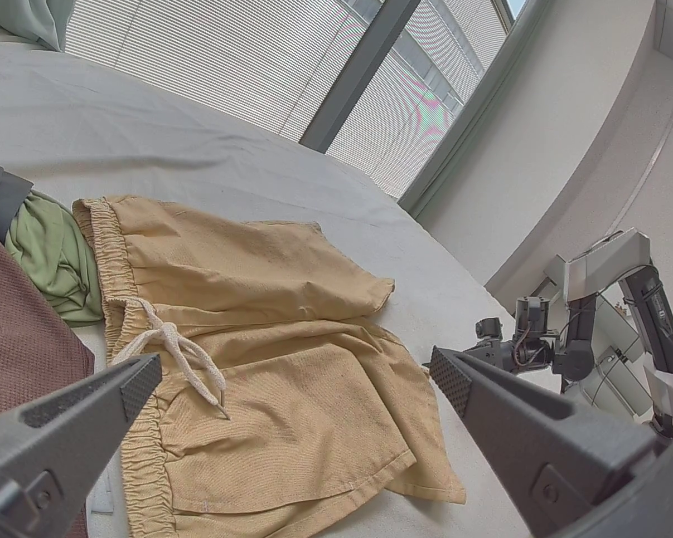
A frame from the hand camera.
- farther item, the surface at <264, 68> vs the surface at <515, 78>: surface at <515, 78>
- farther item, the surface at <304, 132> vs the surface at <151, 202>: surface at <304, 132>
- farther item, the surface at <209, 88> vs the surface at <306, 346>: surface at <209, 88>
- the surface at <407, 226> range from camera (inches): 48
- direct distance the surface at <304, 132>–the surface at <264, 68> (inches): 17
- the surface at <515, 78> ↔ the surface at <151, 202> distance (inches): 99
